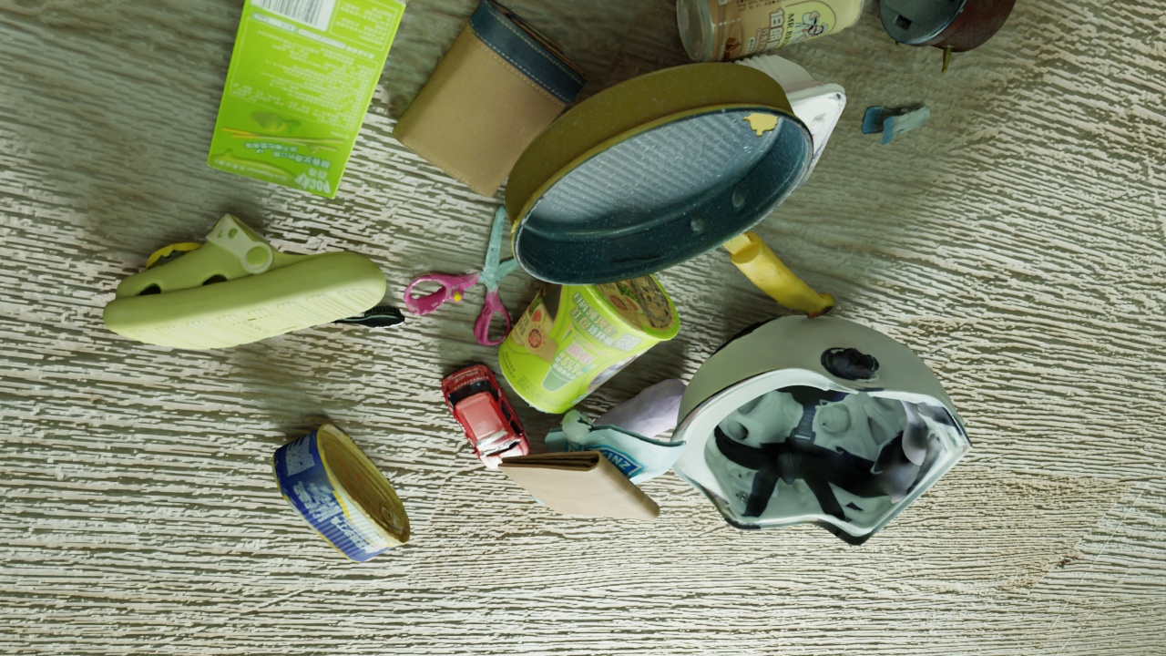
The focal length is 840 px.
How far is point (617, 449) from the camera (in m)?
0.739
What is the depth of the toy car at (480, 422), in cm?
74.7
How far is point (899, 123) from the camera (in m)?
0.674
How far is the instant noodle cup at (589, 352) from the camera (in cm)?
67.9
